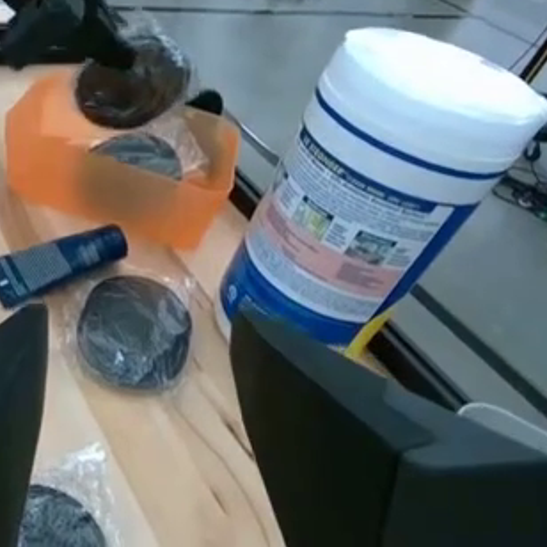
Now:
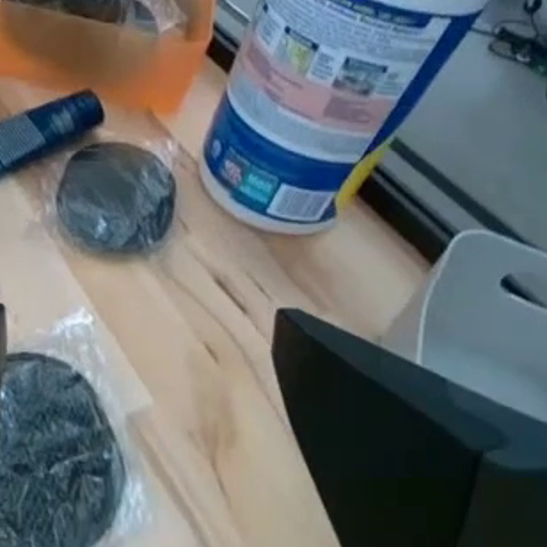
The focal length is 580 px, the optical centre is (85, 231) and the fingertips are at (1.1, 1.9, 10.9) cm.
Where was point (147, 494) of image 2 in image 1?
out of view
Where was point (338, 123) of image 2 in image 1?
[349, 286]
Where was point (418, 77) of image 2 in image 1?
[424, 252]
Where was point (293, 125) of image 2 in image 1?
[307, 283]
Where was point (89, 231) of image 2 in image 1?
[107, 365]
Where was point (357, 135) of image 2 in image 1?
[367, 299]
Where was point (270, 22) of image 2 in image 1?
[290, 189]
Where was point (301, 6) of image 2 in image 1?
[318, 180]
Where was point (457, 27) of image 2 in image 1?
[459, 214]
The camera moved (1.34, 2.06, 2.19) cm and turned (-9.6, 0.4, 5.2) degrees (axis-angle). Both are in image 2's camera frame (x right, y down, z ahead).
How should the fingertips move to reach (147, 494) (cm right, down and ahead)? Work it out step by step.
In image 1: out of view, so can't triangulate
Depth by eye ≈ 26.7 cm
Right of the camera = (x - centre x) * depth / focal length = (147 - 85) * 26.7 / 580 = 2.9 cm
Down from the camera = (y - centre y) * depth / focal length = (494 - 231) * 26.7 / 580 = 12.1 cm
From the fingertips = (right, down, depth) - fingertips = (2.9, 12.1, 26.7) - (1.1, 1.9, 10.9) = (1.8, 10.2, 15.8) cm
If I closed now, would that point be between the fingertips? no
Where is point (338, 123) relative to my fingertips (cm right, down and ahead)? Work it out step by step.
In image 1: (349, 286)
Lens distortion: small
With the camera's turn undone = (349, 286) rotated by (9.6, -0.4, -5.2) degrees = (344, 165)
Parallax in y = 165 - 123 = 42 px
Pixels from centre = 165 - 231 = -66 px
Depth = (focal length * move down - pixels from centre * move ahead) / parallax = (580 * 2.06 - (-66) * 2.19) / 42 = (1194.8 - (-144.54)) / 42 = 1339.34 / 42 = 31.9 cm
Right of the camera = (x - centre x) * depth / focal length = (338 - 85) * 31.9 / 580 = 13.9 cm
Down from the camera = (y - centre y) * depth / focal length = (123 - 231) * 31.9 / 580 = -5.9 cm
From the fingertips = (right, down, depth) - fingertips = (13.9, -5.9, 31.9) - (1.1, 1.9, 10.9) = (12.8, -7.8, 21.0) cm
If I closed now, would that point be between the fingertips? no
